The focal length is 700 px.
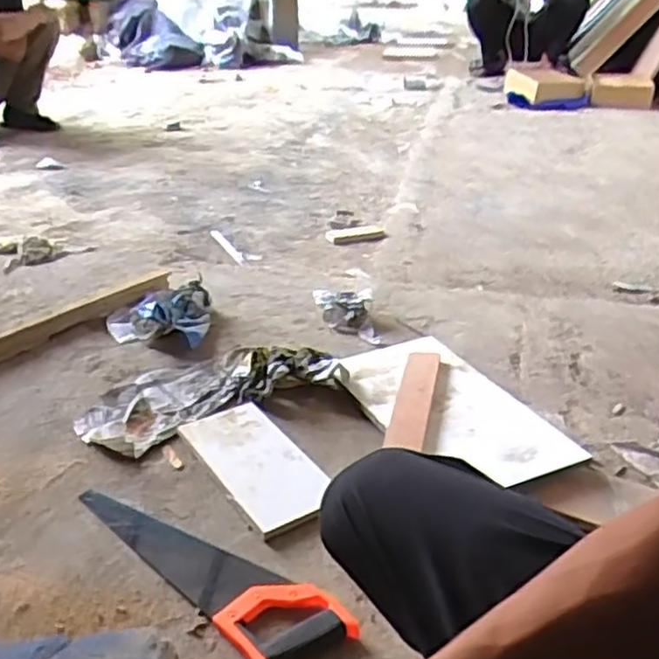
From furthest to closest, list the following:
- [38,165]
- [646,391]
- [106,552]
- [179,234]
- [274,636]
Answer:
[38,165], [179,234], [646,391], [106,552], [274,636]

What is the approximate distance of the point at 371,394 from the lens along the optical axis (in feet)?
3.800

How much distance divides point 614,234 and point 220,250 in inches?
43.51

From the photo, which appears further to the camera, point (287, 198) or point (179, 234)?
point (287, 198)

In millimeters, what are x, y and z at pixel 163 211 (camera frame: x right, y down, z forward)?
(-492, -346, 2078)

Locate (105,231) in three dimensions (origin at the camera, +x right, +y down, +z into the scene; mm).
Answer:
(-616, -269, 1920)

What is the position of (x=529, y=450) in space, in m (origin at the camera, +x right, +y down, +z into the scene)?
(0.289, 0.176, 1.022)

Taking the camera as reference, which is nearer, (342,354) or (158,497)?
(158,497)

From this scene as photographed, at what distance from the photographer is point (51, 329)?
4.338 feet

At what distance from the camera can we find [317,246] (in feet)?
6.190

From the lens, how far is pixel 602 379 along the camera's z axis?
49.95 inches

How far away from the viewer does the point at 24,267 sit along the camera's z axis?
1580 millimetres

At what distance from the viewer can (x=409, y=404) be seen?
1.113m

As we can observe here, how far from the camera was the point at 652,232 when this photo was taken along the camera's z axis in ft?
6.798

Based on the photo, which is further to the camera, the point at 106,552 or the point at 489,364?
the point at 489,364

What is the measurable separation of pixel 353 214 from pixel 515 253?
49.8 cm

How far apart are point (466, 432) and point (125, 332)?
27.04 inches

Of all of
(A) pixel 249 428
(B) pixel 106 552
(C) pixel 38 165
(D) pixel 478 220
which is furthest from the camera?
(C) pixel 38 165

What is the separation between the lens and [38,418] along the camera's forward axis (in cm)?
110.8

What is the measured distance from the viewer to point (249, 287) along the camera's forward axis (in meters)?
1.575

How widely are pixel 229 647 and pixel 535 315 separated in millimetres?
993

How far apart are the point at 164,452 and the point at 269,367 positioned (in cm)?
23.3

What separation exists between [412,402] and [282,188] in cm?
142.6
